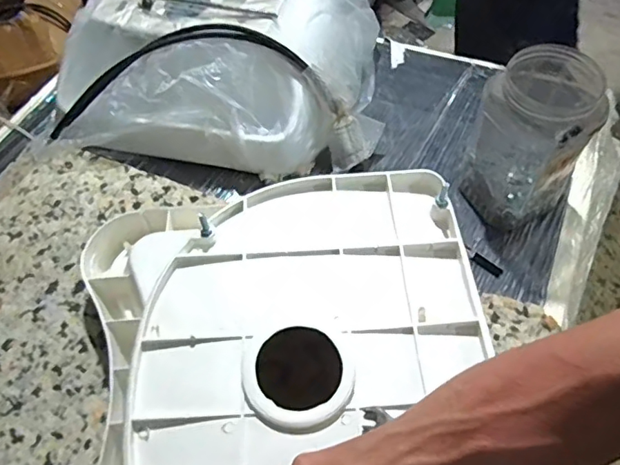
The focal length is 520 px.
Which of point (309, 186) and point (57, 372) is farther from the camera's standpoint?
point (57, 372)

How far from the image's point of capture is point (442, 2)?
200.9 cm

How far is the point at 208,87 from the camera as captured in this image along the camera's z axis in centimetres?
92.3

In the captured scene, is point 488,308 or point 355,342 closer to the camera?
point 355,342

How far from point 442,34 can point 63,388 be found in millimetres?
1820

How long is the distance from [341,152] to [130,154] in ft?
1.430

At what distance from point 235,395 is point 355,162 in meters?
0.599

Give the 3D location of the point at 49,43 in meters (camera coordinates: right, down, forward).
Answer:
(-0.868, -0.629, 1.721)

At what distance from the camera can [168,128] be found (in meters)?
0.983

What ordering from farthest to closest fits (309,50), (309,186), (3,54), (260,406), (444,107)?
(3,54) > (444,107) > (309,50) > (309,186) > (260,406)

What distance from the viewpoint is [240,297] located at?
1.871 ft

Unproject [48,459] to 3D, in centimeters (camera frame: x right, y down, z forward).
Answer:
(-35.5, 30.9, 70.2)

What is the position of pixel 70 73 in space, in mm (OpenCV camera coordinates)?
(-468, -310, 1007)

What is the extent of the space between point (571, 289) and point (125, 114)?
2.731ft

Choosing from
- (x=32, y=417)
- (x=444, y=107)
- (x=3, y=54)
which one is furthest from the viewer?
(x=3, y=54)

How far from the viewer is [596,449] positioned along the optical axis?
0.290m

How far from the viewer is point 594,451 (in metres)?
0.291

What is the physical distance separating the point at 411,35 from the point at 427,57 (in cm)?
89.5

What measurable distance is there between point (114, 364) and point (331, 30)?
29.31 inches

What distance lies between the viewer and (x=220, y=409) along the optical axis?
0.502m

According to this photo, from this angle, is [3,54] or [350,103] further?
[3,54]

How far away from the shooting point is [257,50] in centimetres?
92.3

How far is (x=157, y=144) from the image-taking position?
102.4 cm
